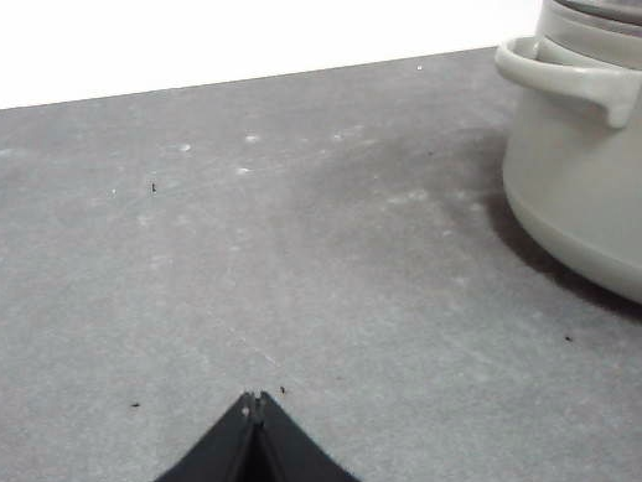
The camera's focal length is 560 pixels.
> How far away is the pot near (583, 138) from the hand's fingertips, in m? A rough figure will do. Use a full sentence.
From the end effector fingertips to the pot near (583, 138) it is 0.23 m.
